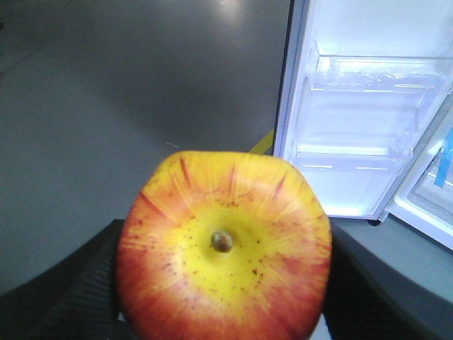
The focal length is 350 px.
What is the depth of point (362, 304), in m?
0.084
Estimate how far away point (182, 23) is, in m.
2.154
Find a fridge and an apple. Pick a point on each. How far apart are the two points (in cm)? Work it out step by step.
Fridge: at (365, 116), depth ≈ 84.6 cm
Apple: at (225, 244), depth ≈ 10.0 cm
Gap across the image ≈ 36.2 cm
Depth gap = 84.6 − 10.0 = 74.6 cm
Distance = √(gap across the image² + depth gap²) = √(36.2² + 74.6²) = 82.9 cm
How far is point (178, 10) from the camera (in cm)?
223.9
